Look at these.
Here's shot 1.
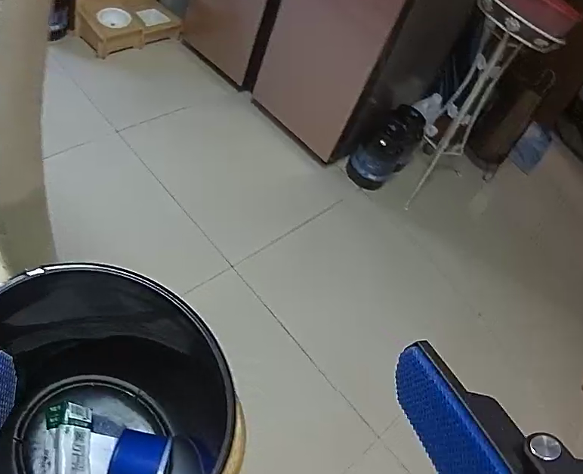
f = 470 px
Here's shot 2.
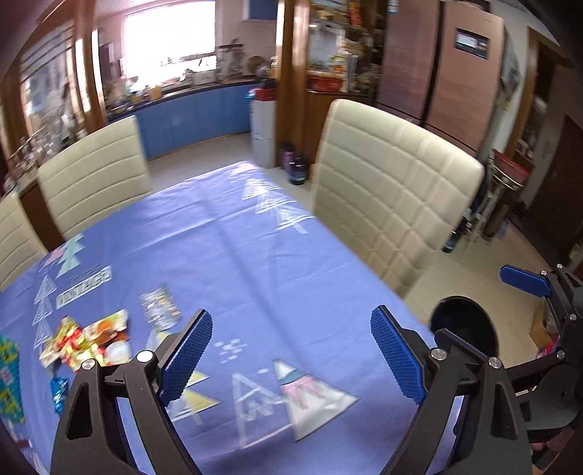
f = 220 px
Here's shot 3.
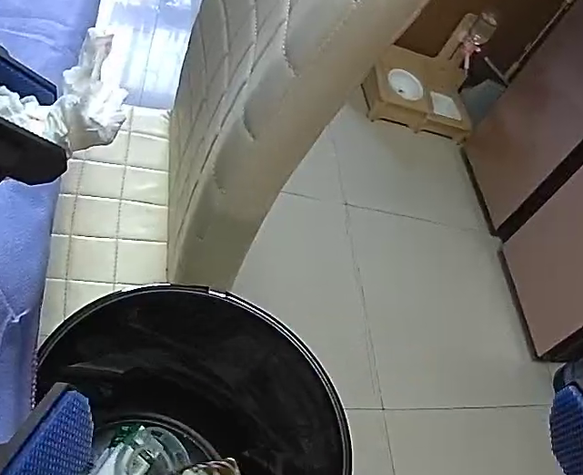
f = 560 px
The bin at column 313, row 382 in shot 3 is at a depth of 0.39 m.
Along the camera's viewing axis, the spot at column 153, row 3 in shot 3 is 1.84 m out.
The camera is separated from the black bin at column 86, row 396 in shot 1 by 0.48 m.
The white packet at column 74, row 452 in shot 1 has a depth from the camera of 0.42 m.
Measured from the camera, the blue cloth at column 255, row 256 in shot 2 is 0.36 m away.
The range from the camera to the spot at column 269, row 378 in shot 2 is 0.24 m.
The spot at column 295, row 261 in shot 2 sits 0.36 m from the camera.
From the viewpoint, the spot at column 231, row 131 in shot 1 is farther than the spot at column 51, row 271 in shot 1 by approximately 1.21 m.
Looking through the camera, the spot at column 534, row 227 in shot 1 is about 1.84 m away.
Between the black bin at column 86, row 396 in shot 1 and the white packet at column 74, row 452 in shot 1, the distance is 0.08 m.
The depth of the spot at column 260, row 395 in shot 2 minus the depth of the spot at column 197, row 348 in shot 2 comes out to 0.13 m.
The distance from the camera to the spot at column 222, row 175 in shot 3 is 0.44 m.
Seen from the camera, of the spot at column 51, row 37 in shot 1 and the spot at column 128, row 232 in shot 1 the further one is the spot at column 51, row 37 in shot 1.
